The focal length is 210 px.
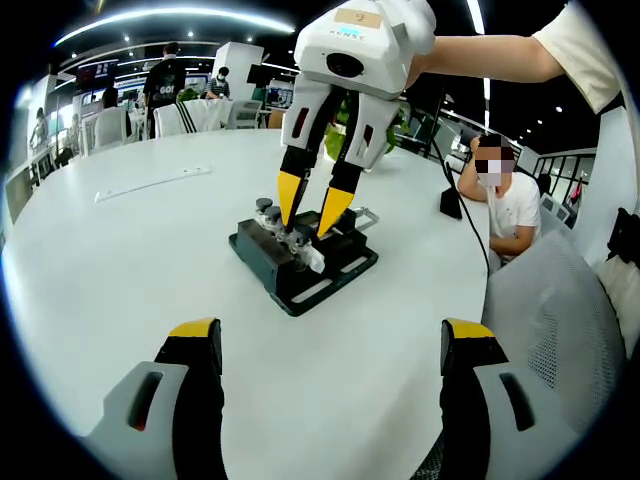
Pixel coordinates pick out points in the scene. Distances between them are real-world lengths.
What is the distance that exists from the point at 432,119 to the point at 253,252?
199.8 cm

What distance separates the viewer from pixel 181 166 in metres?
0.427

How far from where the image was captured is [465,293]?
25.6 centimetres

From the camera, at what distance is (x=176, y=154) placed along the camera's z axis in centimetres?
50.4

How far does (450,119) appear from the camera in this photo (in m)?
4.561

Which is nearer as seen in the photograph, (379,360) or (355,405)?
(355,405)

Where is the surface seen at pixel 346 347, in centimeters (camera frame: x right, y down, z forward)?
(1.7, 10.2, 16.6)

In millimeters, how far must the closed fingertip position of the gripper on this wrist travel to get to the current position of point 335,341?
66

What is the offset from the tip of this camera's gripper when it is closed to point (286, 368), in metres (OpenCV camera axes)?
(-0.035, 0.049, 0.023)

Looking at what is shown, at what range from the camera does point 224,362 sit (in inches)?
5.02

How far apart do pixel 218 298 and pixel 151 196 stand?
0.939 feet

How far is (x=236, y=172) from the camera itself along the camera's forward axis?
45.0 centimetres

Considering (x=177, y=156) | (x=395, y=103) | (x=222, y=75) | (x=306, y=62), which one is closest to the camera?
(x=306, y=62)

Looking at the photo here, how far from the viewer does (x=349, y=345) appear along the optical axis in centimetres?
16.8

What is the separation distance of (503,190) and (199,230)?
1.074 metres

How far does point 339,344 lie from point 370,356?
0.100 ft

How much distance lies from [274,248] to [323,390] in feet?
0.433

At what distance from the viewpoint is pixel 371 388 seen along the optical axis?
13.4 cm

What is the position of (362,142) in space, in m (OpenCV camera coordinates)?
(0.027, -0.068, 0.150)

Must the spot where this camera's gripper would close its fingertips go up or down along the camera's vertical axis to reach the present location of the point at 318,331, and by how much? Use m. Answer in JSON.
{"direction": "down", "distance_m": 0.031}

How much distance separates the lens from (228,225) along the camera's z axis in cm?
27.7

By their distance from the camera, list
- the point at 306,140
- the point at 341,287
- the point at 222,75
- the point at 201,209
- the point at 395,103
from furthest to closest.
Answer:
1. the point at 222,75
2. the point at 201,209
3. the point at 341,287
4. the point at 306,140
5. the point at 395,103

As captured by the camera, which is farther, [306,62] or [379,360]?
[379,360]

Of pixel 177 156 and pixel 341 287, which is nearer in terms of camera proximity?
pixel 341 287

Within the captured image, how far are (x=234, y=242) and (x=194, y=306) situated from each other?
0.330 ft

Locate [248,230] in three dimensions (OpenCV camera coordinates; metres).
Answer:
(-0.081, -0.001, 0.207)

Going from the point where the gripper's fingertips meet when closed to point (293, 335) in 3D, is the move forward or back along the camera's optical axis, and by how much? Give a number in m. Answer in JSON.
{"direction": "forward", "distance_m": 0.051}
